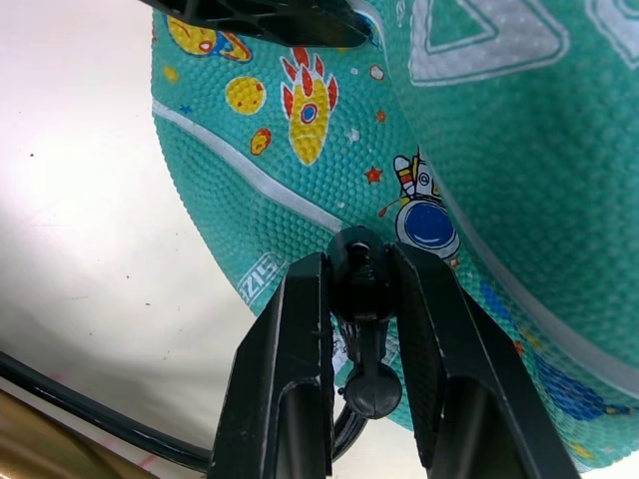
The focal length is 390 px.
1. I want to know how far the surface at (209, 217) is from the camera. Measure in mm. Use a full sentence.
The distance from the camera to the surface at (209, 217) is 130 millimetres.
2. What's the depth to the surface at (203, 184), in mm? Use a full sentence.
As far as I can tell, the surface at (203, 184) is 128 millimetres from the camera.
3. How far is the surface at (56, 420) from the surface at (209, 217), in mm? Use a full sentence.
The segment joining the surface at (56, 420) and the surface at (209, 217) has a length of 115 millimetres.
